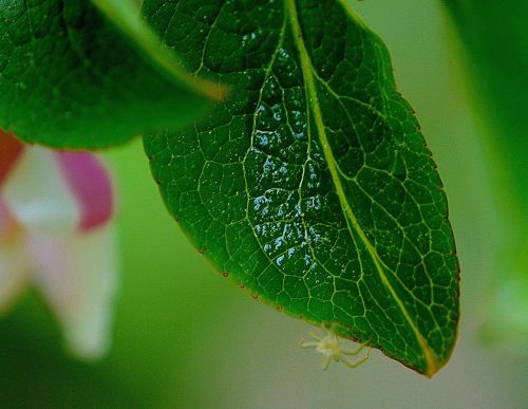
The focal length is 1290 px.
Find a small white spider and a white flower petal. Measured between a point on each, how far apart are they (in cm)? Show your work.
Small white spider: at (335, 349), depth ≈ 10.8 cm
White flower petal: at (79, 285), depth ≈ 12.7 cm
Difference in the image plane ≈ 2.4 cm
Depth difference = 12.7 − 10.8 = 1.9 cm
Distance = √(difference in the image plane² + depth difference²) = √(2.4² + 1.9²) = 3.1 cm
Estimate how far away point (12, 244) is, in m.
0.120
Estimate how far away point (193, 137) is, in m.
0.091
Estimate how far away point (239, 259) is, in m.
0.093
